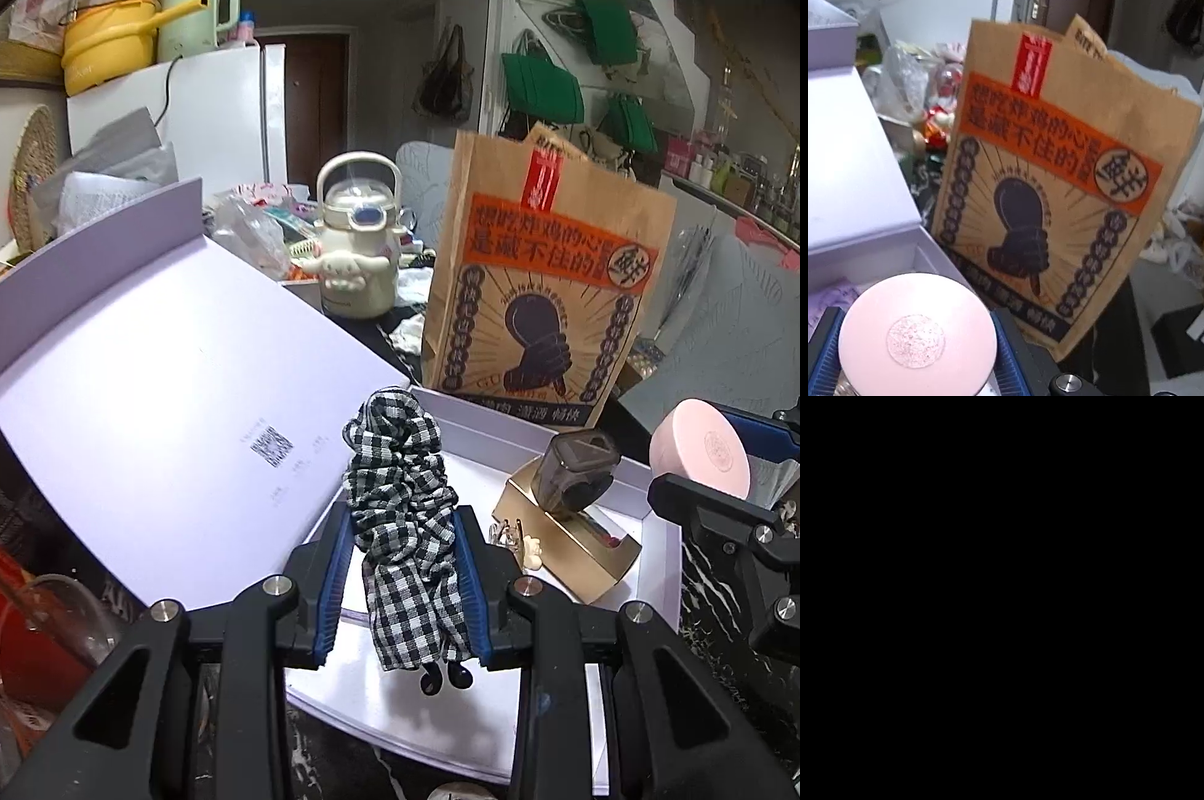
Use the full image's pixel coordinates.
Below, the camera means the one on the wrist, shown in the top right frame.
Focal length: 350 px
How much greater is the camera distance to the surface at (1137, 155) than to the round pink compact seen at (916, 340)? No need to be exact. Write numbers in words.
nine centimetres

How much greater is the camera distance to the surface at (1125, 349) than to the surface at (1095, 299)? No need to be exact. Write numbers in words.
seven centimetres

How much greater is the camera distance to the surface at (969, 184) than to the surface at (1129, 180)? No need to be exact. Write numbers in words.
six centimetres

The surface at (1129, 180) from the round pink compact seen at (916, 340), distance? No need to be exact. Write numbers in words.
fifteen centimetres

